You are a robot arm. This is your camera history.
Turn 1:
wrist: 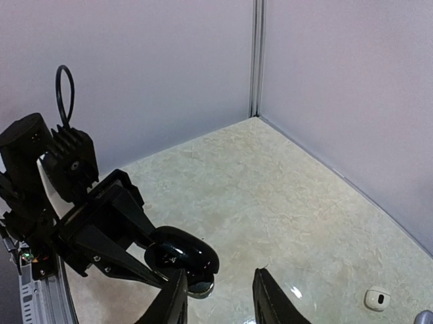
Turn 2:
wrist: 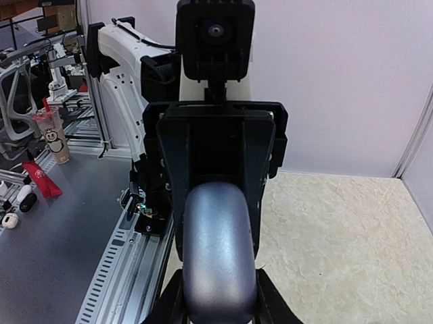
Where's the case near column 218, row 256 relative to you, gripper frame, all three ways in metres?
left: 0.001 / up: 0.028 / back: 0.011

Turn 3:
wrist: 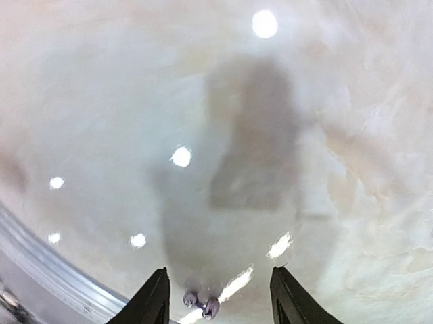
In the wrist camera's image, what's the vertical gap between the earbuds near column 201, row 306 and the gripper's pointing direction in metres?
down: 0.097

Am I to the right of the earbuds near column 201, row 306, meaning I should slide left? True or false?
true

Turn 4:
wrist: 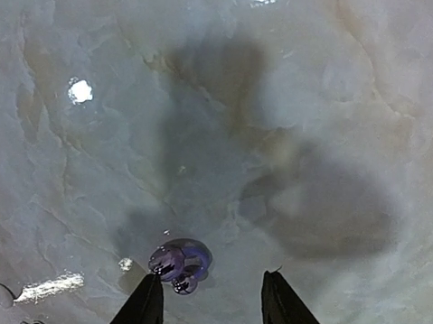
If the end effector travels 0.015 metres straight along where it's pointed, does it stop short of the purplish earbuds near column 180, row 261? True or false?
true

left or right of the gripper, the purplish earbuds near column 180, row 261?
left

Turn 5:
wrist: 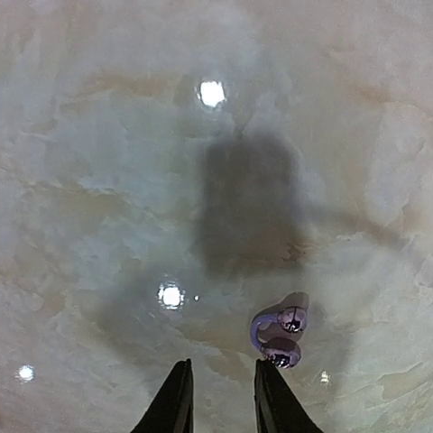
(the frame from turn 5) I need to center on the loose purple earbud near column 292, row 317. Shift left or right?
right

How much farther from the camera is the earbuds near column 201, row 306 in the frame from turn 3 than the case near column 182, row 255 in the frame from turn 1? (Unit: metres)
0.031

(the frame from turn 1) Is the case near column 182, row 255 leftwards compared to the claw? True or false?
true

